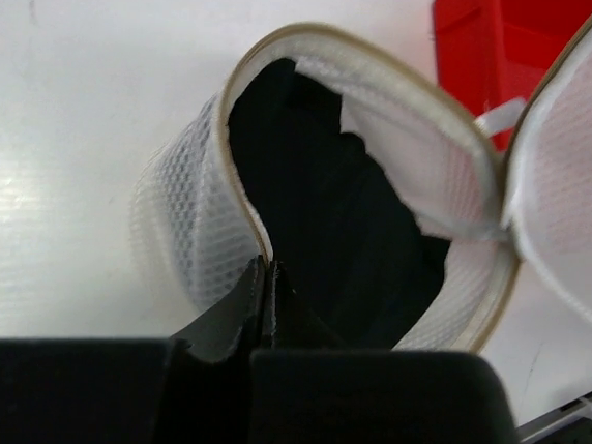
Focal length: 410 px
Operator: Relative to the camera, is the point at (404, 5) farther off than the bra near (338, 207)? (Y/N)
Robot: Y
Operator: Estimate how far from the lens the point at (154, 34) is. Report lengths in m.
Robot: Estimated at 0.280 meters.
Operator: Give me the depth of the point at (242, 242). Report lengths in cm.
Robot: Maybe 15.1 centimeters.
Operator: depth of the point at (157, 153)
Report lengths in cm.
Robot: Depth: 27.6 centimeters.
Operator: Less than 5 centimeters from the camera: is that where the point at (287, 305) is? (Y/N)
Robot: N
